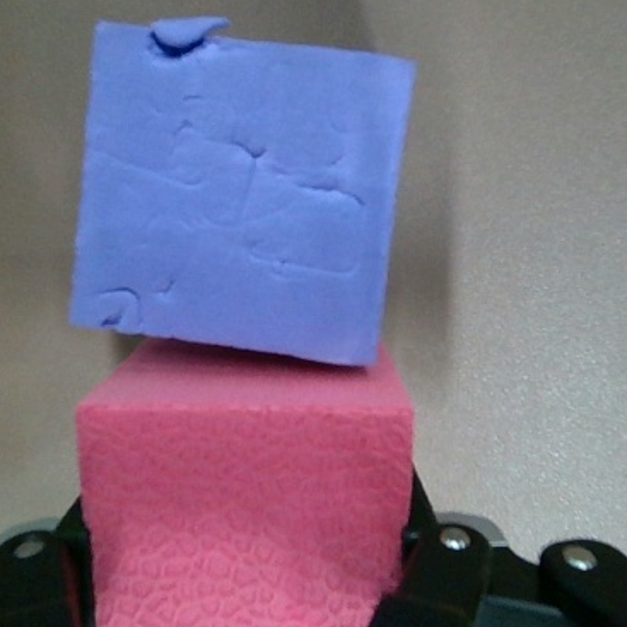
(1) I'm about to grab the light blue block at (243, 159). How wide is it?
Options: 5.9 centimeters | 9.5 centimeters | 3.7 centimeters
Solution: 5.9 centimeters
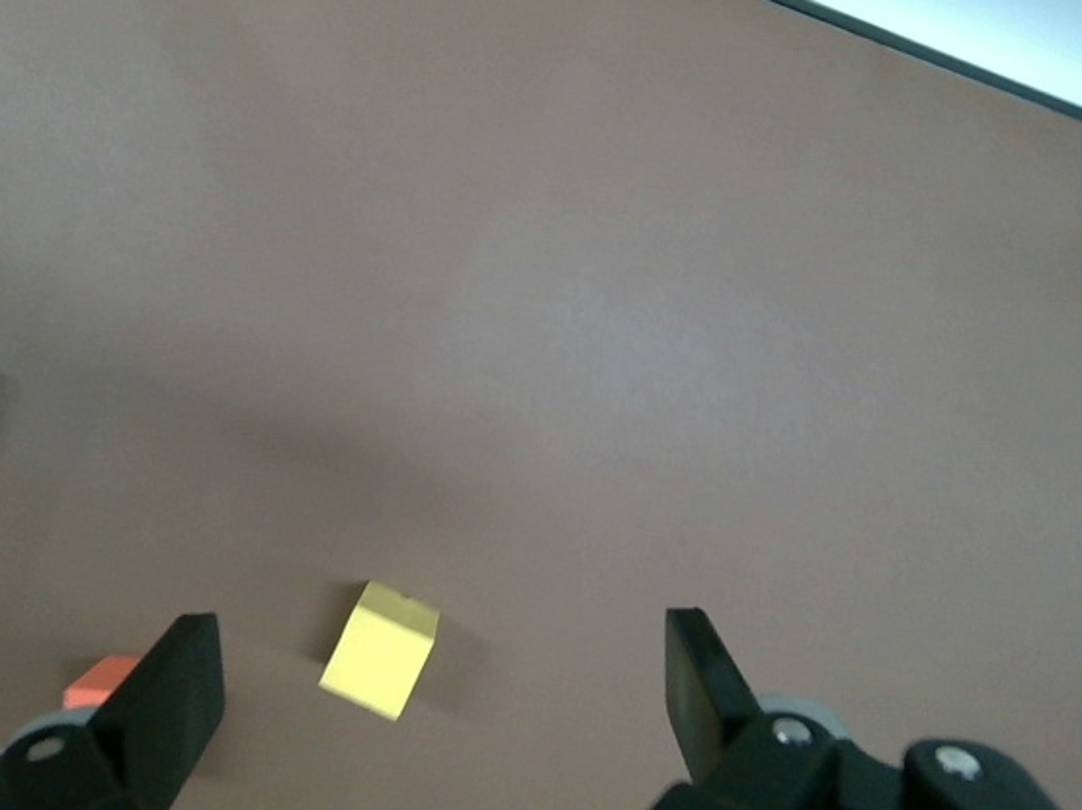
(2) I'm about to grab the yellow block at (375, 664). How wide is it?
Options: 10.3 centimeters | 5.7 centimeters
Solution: 5.7 centimeters
